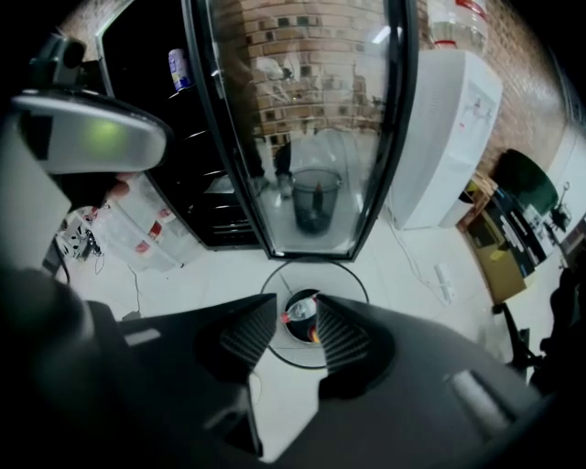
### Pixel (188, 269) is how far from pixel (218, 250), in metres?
Looks like 0.219 m.

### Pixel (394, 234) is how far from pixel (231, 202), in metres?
Looks like 0.803 m.

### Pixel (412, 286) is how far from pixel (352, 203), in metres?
Looks like 0.468 m.

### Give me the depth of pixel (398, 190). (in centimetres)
Approximately 59.8 cm.

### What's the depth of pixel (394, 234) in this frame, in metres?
It's roughly 0.620 m from the lens.

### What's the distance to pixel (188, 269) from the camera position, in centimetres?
Its depth is about 64.6 cm.

